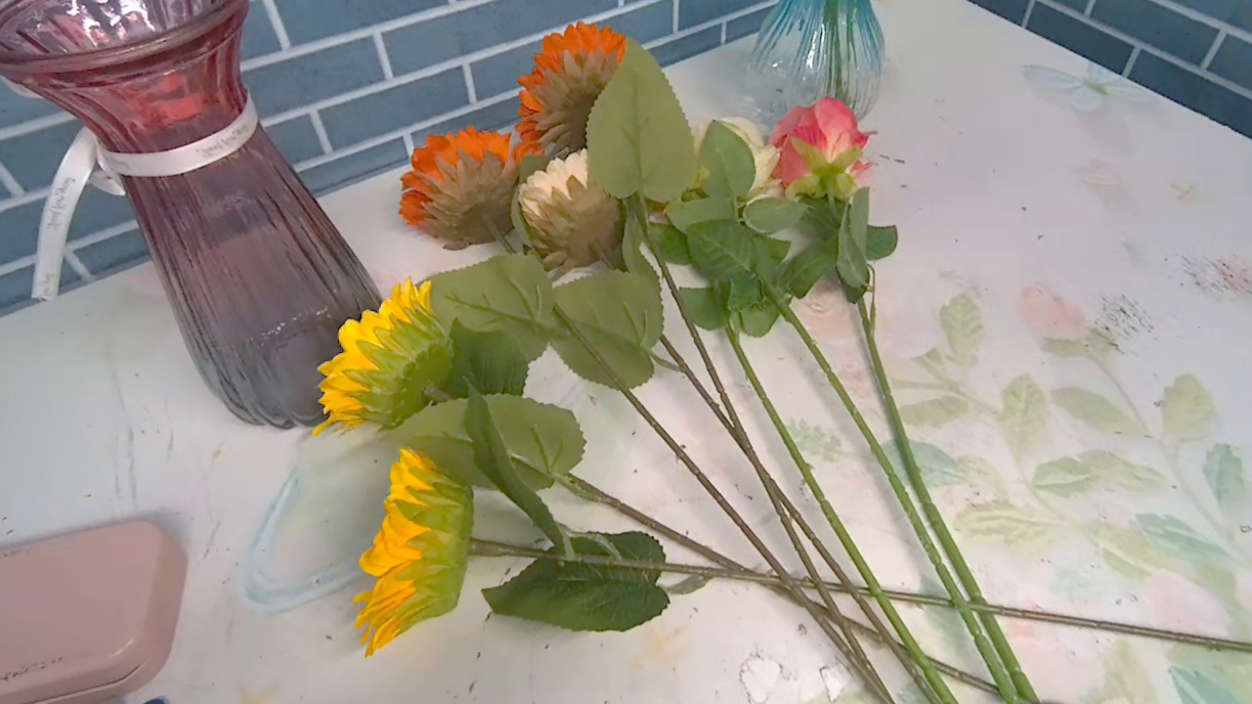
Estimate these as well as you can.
Is the big leaf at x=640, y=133 too wide to fit between gripper fingers opened all the way to 9.6 cm?
1. Yes
2. No
2. No
Is the measured width of the pink rose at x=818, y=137 below 2.8 cm?
1. Yes
2. No
2. No
Move the pink rose, not the camera: which way, horizontally, gets it centred in the image?
1. left
2. right
1. left
